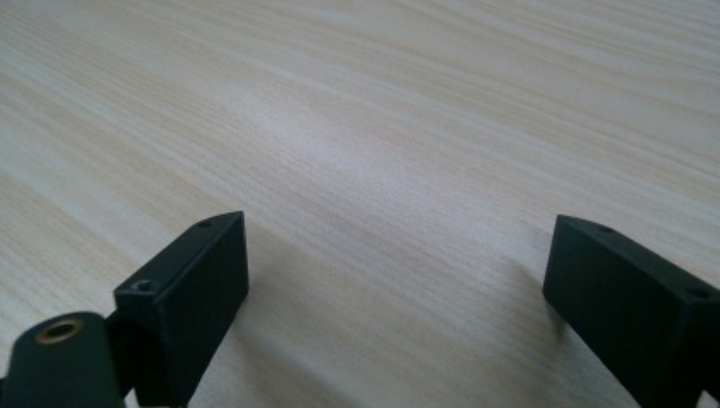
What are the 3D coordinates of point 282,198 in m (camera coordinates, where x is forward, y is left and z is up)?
(0.122, 0.025, 0.002)

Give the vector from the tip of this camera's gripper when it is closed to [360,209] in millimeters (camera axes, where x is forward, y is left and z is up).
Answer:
(8, 8, 5)

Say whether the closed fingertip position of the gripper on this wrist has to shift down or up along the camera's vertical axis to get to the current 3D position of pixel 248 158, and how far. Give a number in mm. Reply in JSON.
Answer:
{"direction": "up", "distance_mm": 22}

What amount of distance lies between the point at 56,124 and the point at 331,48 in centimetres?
10.8

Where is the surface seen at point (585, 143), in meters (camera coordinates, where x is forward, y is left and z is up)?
(0.131, -0.081, 0.021)

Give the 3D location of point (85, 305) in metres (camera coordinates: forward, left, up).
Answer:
(0.107, 0.080, -0.030)

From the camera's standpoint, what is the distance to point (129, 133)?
134 millimetres

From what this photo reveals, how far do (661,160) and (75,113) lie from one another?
0.699ft

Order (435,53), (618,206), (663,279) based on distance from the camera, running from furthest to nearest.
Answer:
(435,53) → (618,206) → (663,279)

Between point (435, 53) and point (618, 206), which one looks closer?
point (618, 206)

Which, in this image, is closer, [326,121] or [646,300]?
[646,300]

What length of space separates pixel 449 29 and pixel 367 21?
1.40 inches

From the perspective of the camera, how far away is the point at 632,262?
65mm

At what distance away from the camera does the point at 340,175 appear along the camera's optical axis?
0.413 feet

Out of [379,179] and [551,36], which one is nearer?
[379,179]

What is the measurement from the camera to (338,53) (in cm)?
15.2

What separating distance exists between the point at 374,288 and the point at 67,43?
163mm

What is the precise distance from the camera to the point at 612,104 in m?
0.139

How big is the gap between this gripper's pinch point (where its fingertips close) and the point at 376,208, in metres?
0.010

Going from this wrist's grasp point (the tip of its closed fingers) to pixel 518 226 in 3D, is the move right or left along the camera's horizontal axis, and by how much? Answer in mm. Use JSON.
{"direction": "right", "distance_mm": 42}

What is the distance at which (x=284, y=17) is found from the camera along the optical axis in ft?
0.534

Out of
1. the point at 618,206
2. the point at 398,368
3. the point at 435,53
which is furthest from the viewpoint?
the point at 435,53

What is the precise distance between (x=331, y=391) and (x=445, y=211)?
0.206ft

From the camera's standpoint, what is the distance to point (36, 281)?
11.0 cm

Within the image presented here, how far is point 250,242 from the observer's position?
0.116 metres

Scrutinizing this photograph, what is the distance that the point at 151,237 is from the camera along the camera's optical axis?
4.57 inches

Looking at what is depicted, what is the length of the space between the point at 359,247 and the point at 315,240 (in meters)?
0.014
